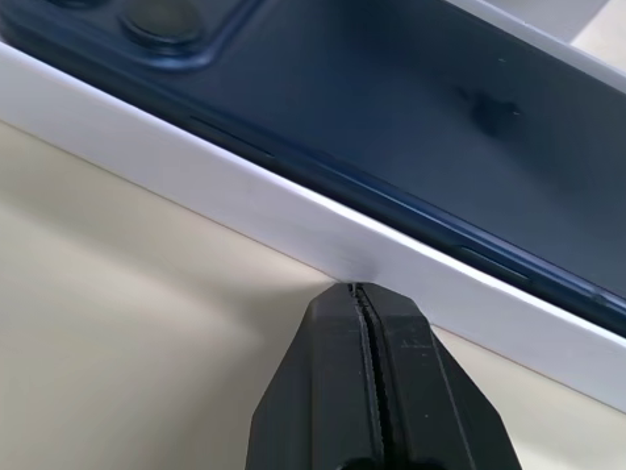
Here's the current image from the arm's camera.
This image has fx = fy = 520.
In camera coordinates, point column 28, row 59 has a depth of 8.4 centimeters.
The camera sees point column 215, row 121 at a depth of 8.8 centimeters.
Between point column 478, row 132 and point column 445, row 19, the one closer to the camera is point column 478, row 132.
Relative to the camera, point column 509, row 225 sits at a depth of 9.5 centimeters.
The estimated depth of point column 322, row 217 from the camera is 8.7 centimeters.
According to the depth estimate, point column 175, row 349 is 8.8 centimeters from the camera.
